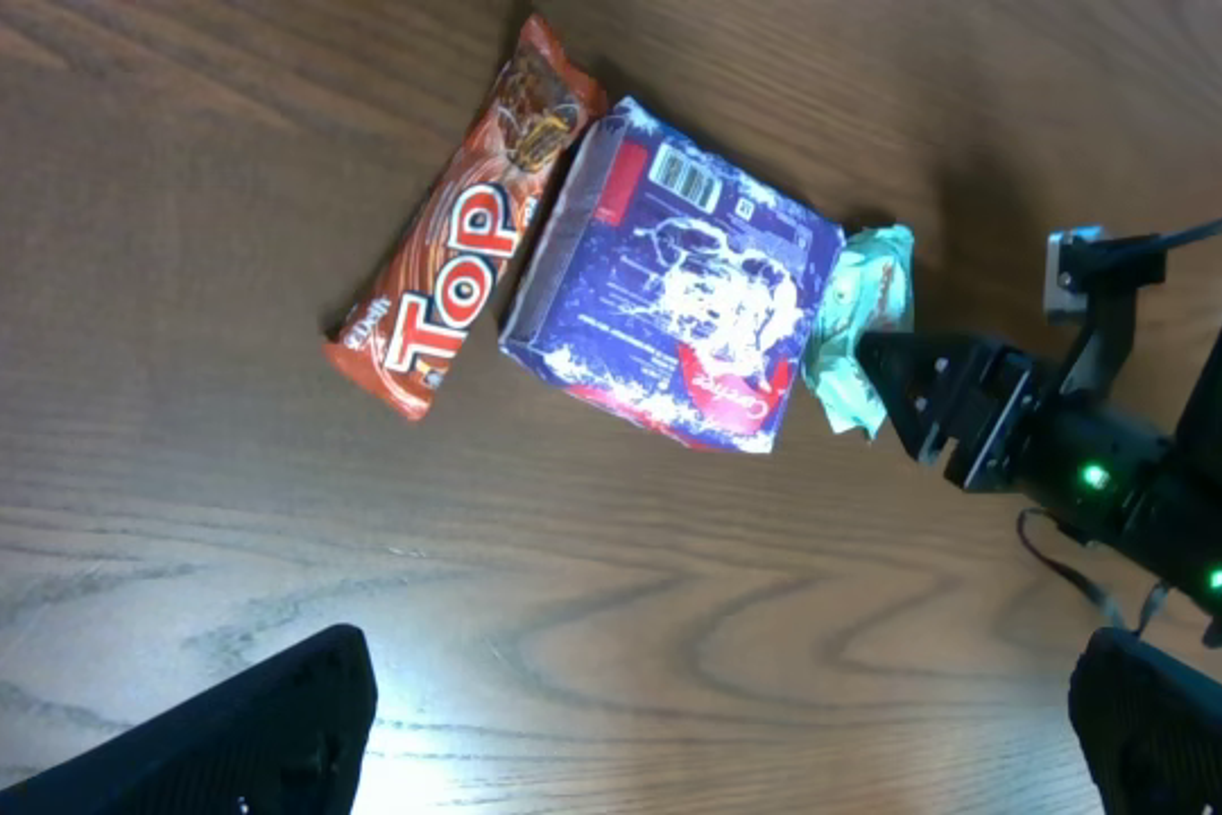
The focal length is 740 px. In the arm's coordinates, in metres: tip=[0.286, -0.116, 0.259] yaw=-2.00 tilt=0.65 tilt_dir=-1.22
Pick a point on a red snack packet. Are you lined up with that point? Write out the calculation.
Red snack packet: at (406, 329)
Spot straight below the gripper: (434, 473)
Error right in the picture ≈ -0.014 m
Error up in the picture ≈ 0.063 m
Picture right, in the arm's axes = (cos(yaw), sin(yaw)) = (cos(-2.00), sin(-2.00)) = (-0.416, -0.909)
Picture up, in the arm's axes = (-sin(yaw), cos(yaw)) = (0.909, -0.416)
Move = error right × picture right + error up × picture up = -0.014 × (-0.416, -0.909) + 0.063 × (0.909, -0.416) = (0.063, -0.013) m
Goal = tip + move = (0.286, -0.116) + (0.063, -0.013) = (0.349, -0.129) m
Distance to move = √(0.063² + (-0.013)²) = 0.064 m
Lined up (within 0.02 m)? 0.064 ≥ 0.02, so no
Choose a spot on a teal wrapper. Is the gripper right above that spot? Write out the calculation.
Teal wrapper: at (867, 290)
Spot straight below the gripper: (434, 473)
Error right in the picture ≈ 0.209 m
Error up in the picture ≈ 0.092 m
Picture right, in the arm's axes = (cos(yaw), sin(yaw)) = (cos(-2.00), sin(-2.00)) = (-0.416, -0.909)
Picture up, in the arm's axes = (-sin(yaw), cos(yaw)) = (0.909, -0.416)
Move = error right × picture right + error up × picture up = 0.209 × (-0.416, -0.909) + 0.092 × (0.909, -0.416) = (-0.003, -0.228) m
Goal = tip + move = (0.286, -0.116) + (-0.003, -0.228) = (0.283, -0.344) m
Distance to move = √((-0.003)² + (-0.228)²) = 0.228 m
Lined up (within 0.02 m)? 0.228 ≥ 0.02, so no
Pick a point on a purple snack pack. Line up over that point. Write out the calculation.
Purple snack pack: at (673, 286)
Spot straight below the gripper: (434, 473)
Error right in the picture ≈ 0.088 m
Error up in the picture ≈ 0.083 m
Picture right, in the arm's axes = (cos(yaw), sin(yaw)) = (cos(-2.00), sin(-2.00)) = (-0.416, -0.909)
Picture up, in the arm's axes = (-sin(yaw), cos(yaw)) = (0.909, -0.416)
Move = error right × picture right + error up × picture up = 0.088 × (-0.416, -0.909) + 0.083 × (0.909, -0.416) = (0.039, -0.115) m
Goal = tip + move = (0.286, -0.116) + (0.039, -0.115) = (0.325, -0.231) m
Distance to move = √(0.039² + (-0.115)²) = 0.121 m
Lined up to begin with (within 0.02 m)? 0.121 ≥ 0.02, so no
